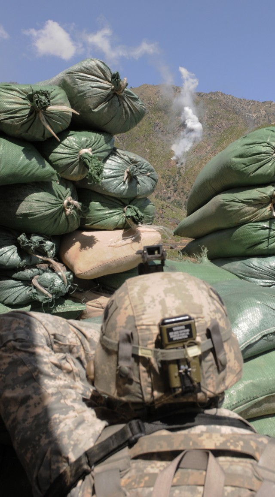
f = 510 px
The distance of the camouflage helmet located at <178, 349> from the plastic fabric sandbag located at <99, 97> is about 1.02m.
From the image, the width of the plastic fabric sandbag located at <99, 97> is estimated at 0.31m.
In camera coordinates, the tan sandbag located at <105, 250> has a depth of 1.74m.
